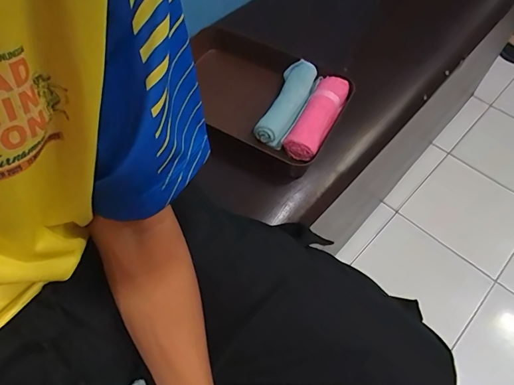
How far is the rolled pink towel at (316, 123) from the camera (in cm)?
55.7
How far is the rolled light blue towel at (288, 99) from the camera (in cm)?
56.5
